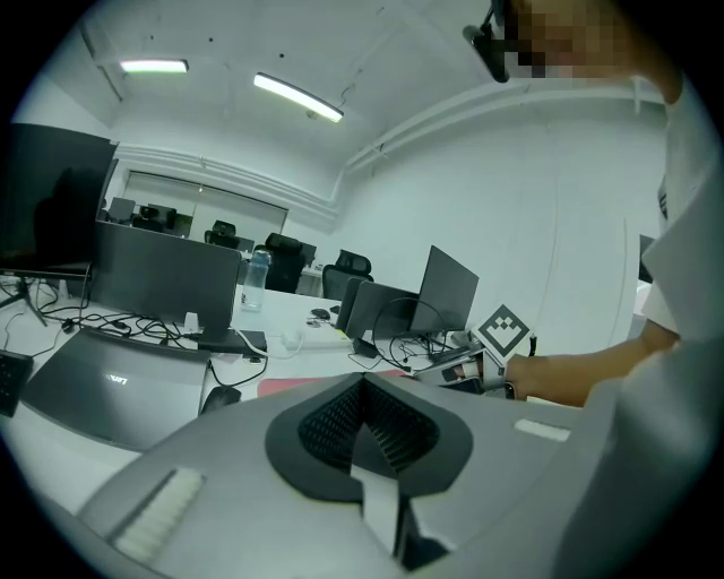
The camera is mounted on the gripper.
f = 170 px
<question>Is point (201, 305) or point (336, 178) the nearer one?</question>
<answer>point (201, 305)</answer>
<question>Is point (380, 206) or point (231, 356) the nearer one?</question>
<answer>point (231, 356)</answer>
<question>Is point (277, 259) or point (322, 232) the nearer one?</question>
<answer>point (277, 259)</answer>
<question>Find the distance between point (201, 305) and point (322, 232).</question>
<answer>about 3.45 m</answer>
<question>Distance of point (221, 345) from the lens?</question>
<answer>about 0.35 m</answer>
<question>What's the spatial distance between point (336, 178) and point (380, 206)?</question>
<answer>about 1.51 m</answer>
